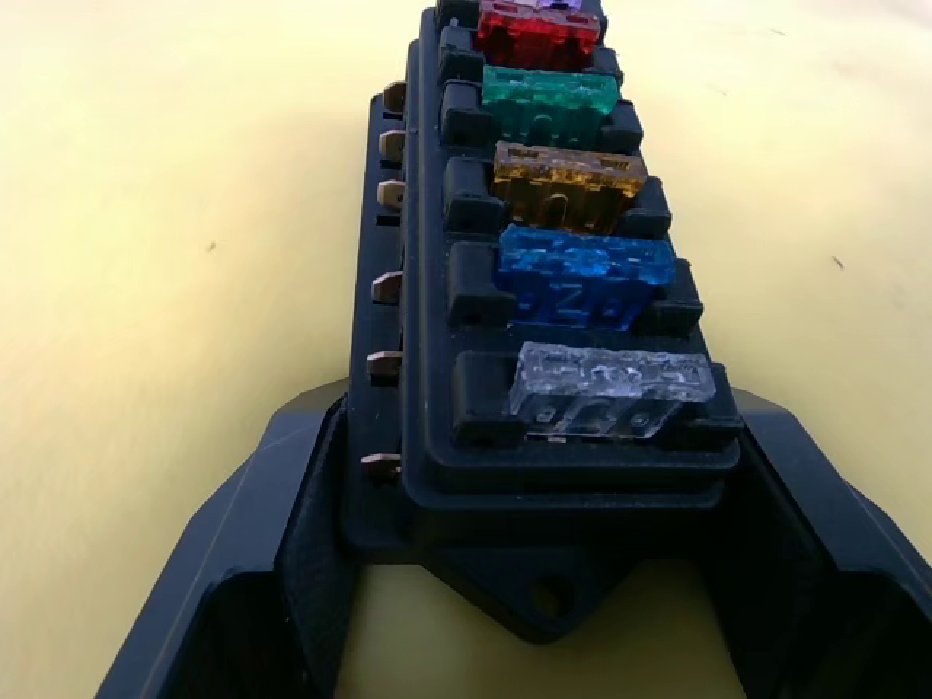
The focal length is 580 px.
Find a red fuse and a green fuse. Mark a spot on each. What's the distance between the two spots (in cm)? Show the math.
Red fuse: pixel (526, 37), depth: about 10.3 cm
Green fuse: pixel (539, 108), depth: about 9.2 cm
Difference across the image: about 1.8 cm
Depth difference = 10.3 - 9.2 = 1.1 cm
Total distance = sqrt(difference across the image^2 + depth difference^2) = sqrt(1.8^2 + 1.1^2) = 2.1 cm
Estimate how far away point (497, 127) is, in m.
0.095
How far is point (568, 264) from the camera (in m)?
0.072
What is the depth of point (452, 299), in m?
0.070
